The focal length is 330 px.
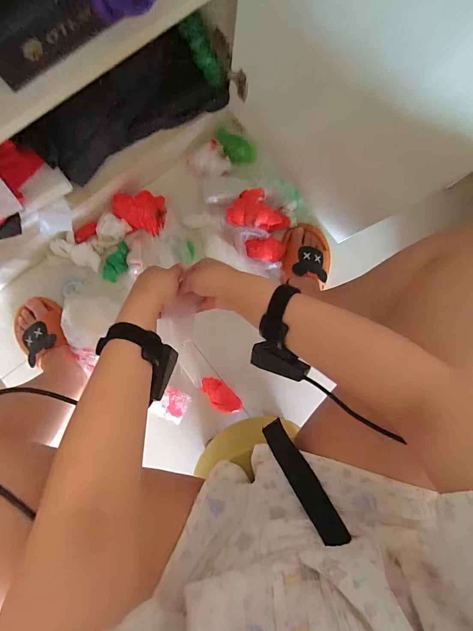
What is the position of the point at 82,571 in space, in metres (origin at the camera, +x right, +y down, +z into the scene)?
(-0.112, 0.186, 0.240)

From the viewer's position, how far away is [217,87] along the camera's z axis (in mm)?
619

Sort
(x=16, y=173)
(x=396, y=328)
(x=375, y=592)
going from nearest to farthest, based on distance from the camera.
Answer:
(x=375, y=592), (x=396, y=328), (x=16, y=173)

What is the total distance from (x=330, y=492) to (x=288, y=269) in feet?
1.51

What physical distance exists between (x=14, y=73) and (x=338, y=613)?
23.02 inches

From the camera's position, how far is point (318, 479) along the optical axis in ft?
1.28

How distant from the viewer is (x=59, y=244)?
2.281 feet

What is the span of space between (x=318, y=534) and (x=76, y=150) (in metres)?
0.67

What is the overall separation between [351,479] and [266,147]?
67.2 cm

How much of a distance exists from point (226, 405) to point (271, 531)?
1.261 feet

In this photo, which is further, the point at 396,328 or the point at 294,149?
the point at 294,149

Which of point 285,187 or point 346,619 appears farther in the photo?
point 285,187

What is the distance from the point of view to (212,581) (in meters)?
0.25

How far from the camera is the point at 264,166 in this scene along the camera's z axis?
75.5 centimetres

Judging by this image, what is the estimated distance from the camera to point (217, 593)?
23.8 cm

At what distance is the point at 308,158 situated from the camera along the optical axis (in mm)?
707

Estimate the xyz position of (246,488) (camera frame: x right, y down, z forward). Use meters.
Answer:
(0.013, 0.221, 0.421)

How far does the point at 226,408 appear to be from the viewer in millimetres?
728

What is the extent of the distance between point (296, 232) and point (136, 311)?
19.10 inches

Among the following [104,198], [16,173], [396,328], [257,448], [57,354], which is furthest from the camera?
[104,198]

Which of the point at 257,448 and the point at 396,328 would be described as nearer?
the point at 396,328

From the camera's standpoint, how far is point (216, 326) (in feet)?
2.43

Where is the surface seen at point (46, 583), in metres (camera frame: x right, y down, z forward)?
(-0.129, 0.183, 0.226)
